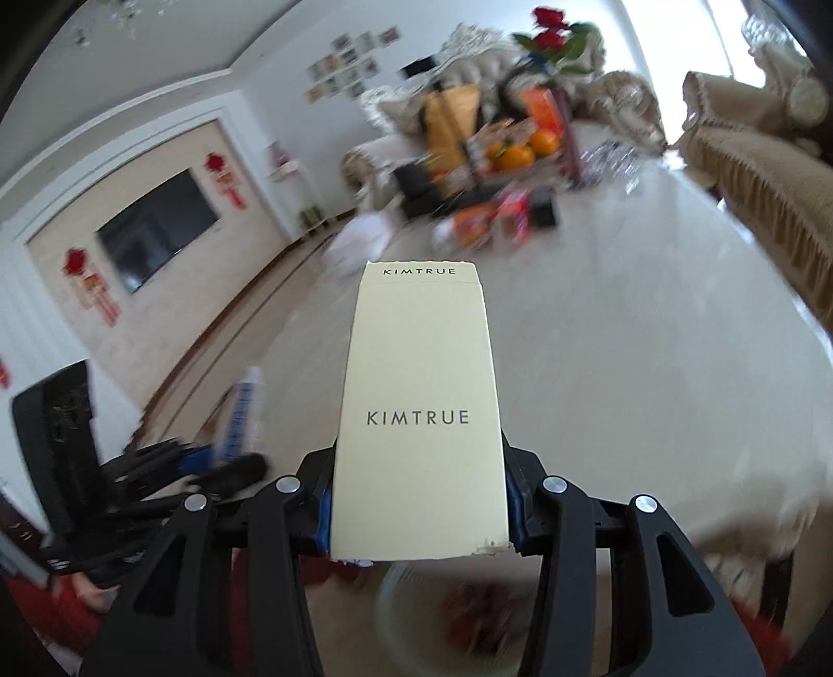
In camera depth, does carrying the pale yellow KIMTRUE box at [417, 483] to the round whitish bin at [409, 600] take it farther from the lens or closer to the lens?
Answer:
farther
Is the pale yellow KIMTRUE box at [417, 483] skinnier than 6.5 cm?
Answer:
Yes
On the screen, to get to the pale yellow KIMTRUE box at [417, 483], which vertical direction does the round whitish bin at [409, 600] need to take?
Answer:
up
